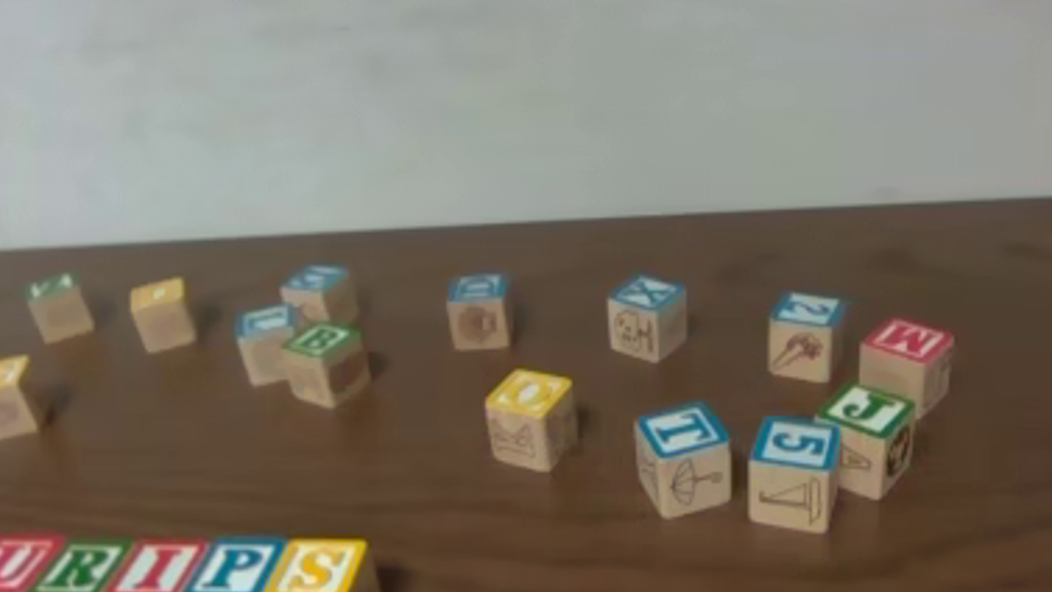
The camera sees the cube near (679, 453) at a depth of 34.8 centimetres.
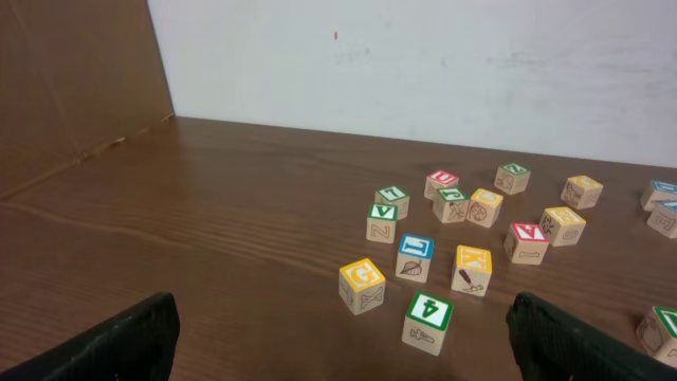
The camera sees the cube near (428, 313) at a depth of 25.9 centimetres.
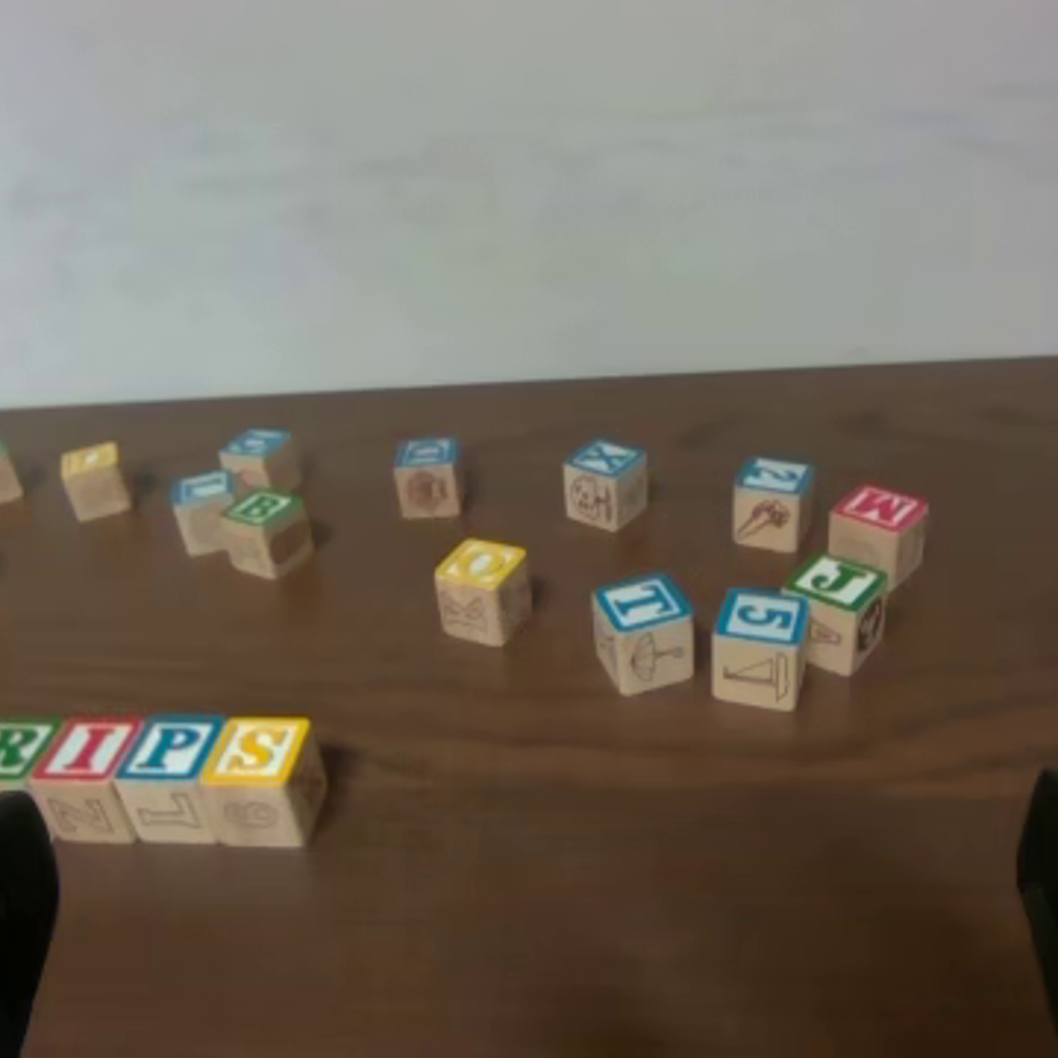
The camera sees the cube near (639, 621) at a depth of 35.1 centimetres.
